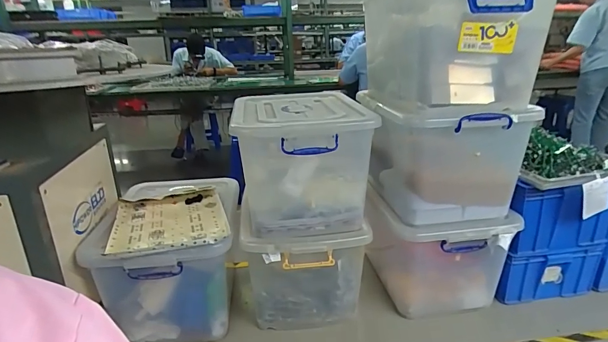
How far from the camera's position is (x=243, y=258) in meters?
1.762

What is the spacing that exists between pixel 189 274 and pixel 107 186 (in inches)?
19.72

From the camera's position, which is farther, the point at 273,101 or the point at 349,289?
the point at 273,101

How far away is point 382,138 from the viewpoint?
133.8cm

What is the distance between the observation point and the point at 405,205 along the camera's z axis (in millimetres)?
1315

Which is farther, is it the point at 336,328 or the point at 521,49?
the point at 336,328

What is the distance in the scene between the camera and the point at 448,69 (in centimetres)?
114.6

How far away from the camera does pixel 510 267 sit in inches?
57.77

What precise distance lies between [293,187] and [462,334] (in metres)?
0.924

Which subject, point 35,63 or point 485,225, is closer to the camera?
point 35,63

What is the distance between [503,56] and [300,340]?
53.08 inches

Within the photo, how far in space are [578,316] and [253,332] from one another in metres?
1.349

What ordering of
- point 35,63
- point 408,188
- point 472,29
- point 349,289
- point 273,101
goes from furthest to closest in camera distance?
point 273,101
point 349,289
point 408,188
point 472,29
point 35,63

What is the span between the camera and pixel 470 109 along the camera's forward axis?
1178 millimetres

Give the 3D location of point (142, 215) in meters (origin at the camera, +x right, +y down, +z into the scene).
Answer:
(-0.613, 0.170, 1.402)

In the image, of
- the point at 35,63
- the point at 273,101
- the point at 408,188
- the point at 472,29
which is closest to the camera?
the point at 35,63

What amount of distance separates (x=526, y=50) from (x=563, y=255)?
2.849 ft

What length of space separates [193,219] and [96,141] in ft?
1.587

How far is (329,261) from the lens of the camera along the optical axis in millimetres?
1285

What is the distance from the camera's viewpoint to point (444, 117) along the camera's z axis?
117.8cm

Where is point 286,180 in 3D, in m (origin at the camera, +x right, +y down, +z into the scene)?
(-0.057, 0.032, 1.222)

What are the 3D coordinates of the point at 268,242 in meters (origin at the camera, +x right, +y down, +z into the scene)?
(-0.119, 0.239, 1.231)

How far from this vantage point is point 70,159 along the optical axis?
1276 mm
